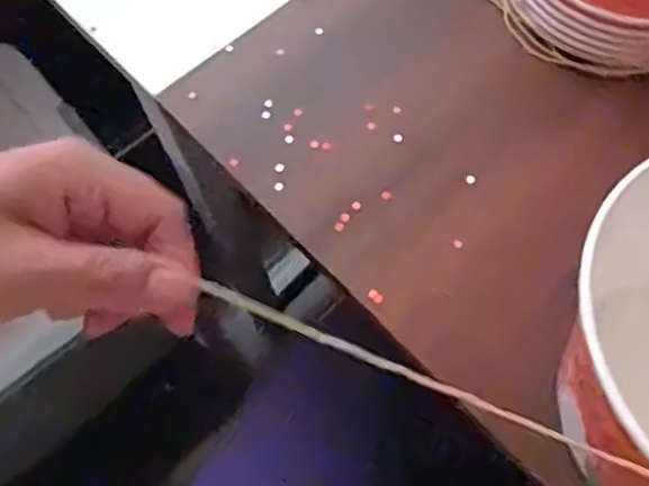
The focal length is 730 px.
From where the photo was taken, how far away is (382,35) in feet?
1.611

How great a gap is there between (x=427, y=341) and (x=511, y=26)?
9.18 inches

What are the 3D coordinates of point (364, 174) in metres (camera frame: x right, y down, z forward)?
(0.026, -0.043, 0.451)

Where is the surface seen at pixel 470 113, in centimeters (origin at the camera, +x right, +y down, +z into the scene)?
(9.7, -8.6, 46.5)

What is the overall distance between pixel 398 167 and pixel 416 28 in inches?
4.40

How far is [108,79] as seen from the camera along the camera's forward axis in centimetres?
62.7

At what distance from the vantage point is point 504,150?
0.452m

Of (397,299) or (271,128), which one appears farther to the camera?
(271,128)

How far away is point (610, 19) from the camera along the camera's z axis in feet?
1.424

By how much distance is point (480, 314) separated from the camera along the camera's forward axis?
412 mm

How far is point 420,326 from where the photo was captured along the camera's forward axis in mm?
410

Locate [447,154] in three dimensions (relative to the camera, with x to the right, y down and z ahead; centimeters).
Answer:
(7.9, -5.6, 45.1)

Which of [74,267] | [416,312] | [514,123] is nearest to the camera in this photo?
[74,267]

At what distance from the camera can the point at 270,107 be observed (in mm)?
472

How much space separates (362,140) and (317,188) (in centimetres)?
4.5

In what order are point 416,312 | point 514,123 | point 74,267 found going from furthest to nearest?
point 514,123, point 416,312, point 74,267

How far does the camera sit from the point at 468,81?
473 mm

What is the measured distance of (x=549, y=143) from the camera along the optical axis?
1.493ft

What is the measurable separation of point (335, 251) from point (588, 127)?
0.186m

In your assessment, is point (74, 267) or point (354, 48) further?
point (354, 48)

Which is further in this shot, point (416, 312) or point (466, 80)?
point (466, 80)

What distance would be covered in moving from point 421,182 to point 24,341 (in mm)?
571

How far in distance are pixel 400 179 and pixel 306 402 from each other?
232 millimetres
